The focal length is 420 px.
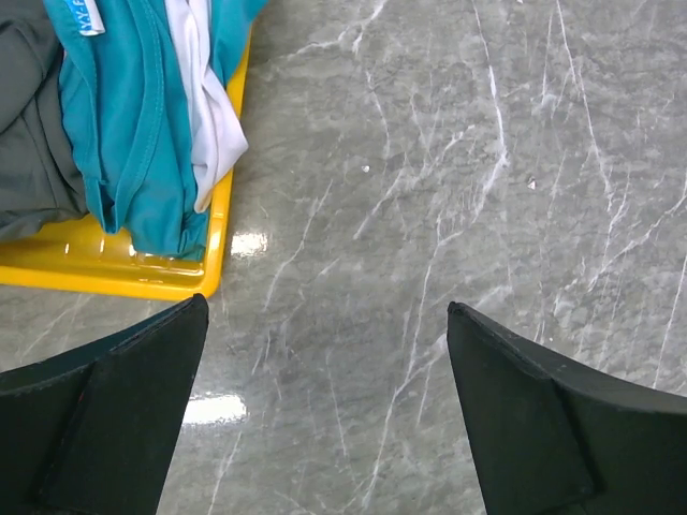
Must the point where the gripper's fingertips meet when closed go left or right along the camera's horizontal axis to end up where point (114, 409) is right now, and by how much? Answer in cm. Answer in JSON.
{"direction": "left", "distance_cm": 4.3}

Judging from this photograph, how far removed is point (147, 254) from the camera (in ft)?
1.107

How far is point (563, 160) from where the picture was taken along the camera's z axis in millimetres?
437

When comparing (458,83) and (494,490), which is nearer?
(494,490)

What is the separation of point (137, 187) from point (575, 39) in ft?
1.518

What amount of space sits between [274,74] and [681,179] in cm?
46.0

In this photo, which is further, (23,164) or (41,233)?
(41,233)

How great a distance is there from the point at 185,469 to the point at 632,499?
36.6 centimetres

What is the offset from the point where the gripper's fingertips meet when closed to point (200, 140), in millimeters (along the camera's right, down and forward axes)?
(-92, -101, 140)

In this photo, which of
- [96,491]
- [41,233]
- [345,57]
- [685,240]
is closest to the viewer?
[96,491]

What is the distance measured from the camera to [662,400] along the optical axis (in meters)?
0.068

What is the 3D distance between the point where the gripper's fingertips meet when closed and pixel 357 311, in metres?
0.238

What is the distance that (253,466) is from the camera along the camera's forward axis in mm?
361

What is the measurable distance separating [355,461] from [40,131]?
35.4cm

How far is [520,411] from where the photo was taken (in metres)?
0.088

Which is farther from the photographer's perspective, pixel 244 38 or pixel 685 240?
pixel 685 240

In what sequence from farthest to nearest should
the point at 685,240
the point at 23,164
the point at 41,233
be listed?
the point at 685,240, the point at 41,233, the point at 23,164

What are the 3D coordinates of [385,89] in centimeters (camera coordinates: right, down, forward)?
(4.2, -16.2, 39.9)

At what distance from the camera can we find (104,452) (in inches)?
3.42

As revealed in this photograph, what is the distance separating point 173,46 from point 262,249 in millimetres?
167

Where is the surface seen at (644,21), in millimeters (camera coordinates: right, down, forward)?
(339, -267, 467)

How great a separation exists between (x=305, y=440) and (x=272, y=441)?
29 mm

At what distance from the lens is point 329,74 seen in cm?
38.7

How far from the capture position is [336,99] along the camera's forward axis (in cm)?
38.8

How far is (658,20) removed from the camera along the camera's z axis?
47.1cm

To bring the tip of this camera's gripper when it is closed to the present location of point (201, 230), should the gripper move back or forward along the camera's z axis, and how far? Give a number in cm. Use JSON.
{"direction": "forward", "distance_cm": 16.7}

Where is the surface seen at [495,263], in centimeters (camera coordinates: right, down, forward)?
(15.2, 0.3, 41.6)
